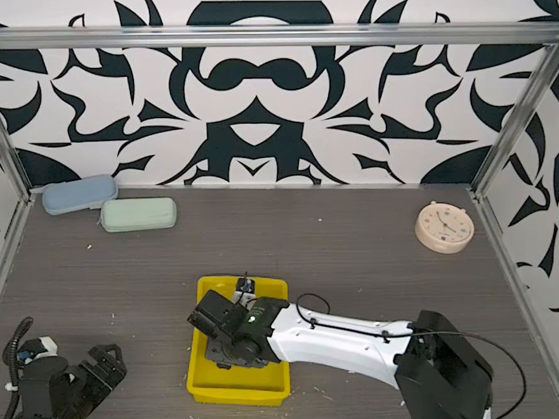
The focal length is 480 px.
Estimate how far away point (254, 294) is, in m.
0.837
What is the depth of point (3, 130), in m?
1.129
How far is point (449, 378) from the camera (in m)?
0.529
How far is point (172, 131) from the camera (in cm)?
115.8
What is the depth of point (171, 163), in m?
1.225
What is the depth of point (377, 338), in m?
0.539
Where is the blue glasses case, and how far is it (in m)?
(69, 195), 1.190 m
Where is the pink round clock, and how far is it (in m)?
(441, 228), 1.121 m
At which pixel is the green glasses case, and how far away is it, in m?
(125, 214), 1.143 m
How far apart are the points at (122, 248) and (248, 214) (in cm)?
31.7
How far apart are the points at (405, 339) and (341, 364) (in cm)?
9.2
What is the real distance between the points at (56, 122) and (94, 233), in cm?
27.4
